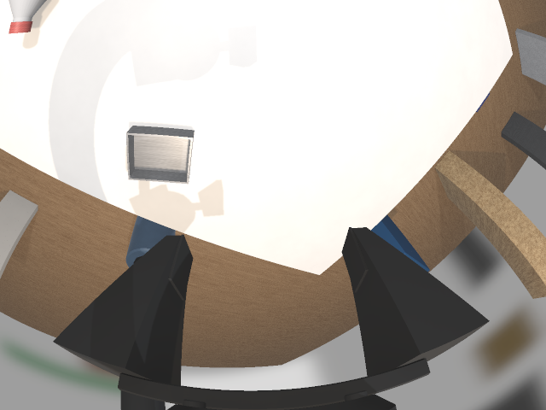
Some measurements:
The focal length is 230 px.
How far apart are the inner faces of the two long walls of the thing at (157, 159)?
5.8cm.

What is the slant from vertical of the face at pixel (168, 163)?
90°.

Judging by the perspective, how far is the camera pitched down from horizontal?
49°.

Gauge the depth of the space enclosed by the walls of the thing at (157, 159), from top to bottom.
2.3cm.

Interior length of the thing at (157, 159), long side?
7.6cm.

